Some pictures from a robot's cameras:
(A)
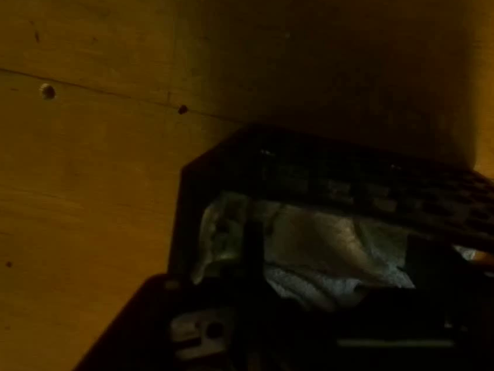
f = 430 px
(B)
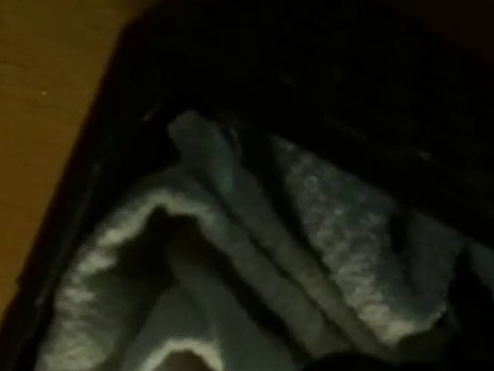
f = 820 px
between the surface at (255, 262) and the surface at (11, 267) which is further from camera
the surface at (11, 267)

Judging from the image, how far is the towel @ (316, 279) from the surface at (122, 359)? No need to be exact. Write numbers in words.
four centimetres

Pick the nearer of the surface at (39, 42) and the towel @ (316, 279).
the towel @ (316, 279)

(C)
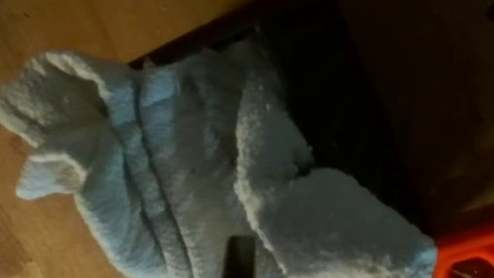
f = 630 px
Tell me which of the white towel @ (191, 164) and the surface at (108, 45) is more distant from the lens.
the surface at (108, 45)

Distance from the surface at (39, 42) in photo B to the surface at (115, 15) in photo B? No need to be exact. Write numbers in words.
three centimetres

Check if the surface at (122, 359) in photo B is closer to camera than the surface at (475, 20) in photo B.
yes

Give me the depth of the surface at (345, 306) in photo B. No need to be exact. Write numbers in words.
eighteen centimetres

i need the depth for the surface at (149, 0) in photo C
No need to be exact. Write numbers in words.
thirty-three centimetres

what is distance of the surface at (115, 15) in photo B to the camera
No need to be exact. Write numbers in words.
twenty-six centimetres

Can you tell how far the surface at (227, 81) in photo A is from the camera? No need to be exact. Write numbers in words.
twenty-six centimetres

